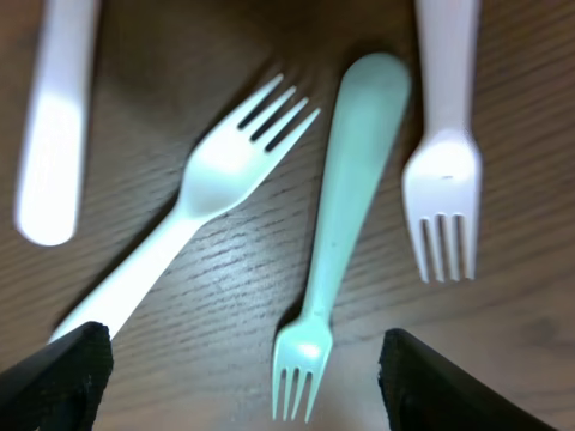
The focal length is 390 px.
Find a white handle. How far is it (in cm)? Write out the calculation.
Position in the image: (56, 123)
Edge pixels: (28, 118), (85, 124)
Size in pixels = √((85 − 28)² + (124 − 118)²) = 57 px
Actual size ≈ 2.0 cm
Depth = focal length × actual size / size in pixels = 390 × 2.0 / 57 = 13.7 cm
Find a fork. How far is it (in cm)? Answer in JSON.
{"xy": [442, 172], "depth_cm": 14.1}
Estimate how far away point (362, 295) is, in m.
0.168
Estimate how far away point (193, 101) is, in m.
0.133
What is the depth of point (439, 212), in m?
0.149
